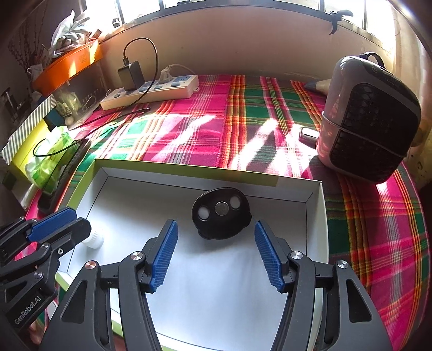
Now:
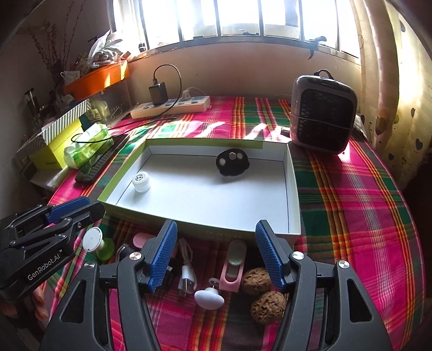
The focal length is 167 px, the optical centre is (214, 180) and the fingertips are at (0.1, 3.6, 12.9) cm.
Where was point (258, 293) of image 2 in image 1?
out of view
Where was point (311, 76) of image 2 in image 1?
[363, 60]
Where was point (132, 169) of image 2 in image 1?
[84, 203]
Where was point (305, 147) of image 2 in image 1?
[337, 171]
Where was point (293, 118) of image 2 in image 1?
[325, 123]
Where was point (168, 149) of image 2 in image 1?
[128, 174]
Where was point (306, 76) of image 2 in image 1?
[355, 58]
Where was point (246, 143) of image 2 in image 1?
[248, 176]
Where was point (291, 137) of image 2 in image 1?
[318, 150]
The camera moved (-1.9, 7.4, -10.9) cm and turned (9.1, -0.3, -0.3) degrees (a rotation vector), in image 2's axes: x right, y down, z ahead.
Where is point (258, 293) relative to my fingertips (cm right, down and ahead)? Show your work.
In image 1: out of view, so can't triangulate
Depth by eye ≈ 11.2 cm
Right of the camera ≈ 3.6 cm
Down from the camera ≈ 9.3 cm
Offset = (right, down, depth) - fingertips = (3.6, 9.3, 11.2) - (0.1, 3.6, 12.9) = (3.5, 5.7, -1.7) cm
Between the fingers? no
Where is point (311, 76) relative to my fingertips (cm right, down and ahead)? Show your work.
In image 1: (363, 60)
Lens distortion: too large to triangulate
Depth by eye ≈ 19.0 cm
Right of the camera ≈ 15.2 cm
Down from the camera ≈ -16.5 cm
Offset = (right, down, depth) - fingertips = (15.2, -16.5, 19.0) - (0.1, 3.6, 12.9) = (15.1, -20.1, 6.1) cm
Between the fingers? no
